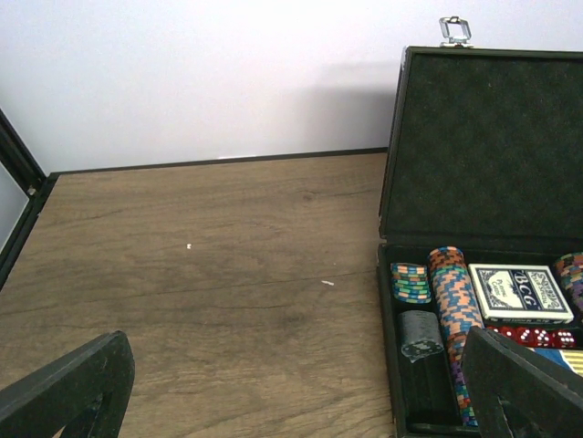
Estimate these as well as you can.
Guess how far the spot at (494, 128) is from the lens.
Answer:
35.9 centimetres
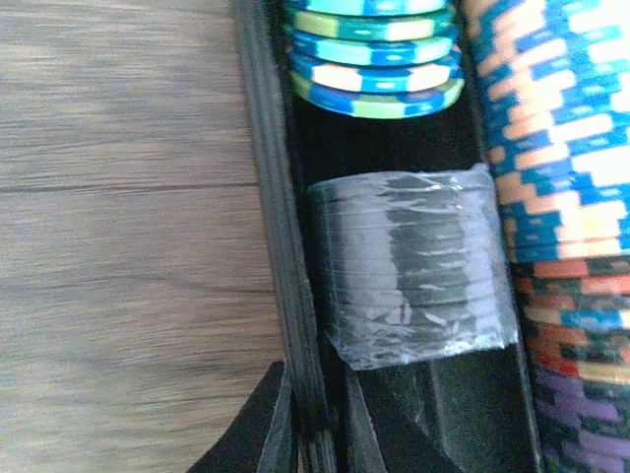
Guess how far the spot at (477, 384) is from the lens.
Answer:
9.6 centimetres
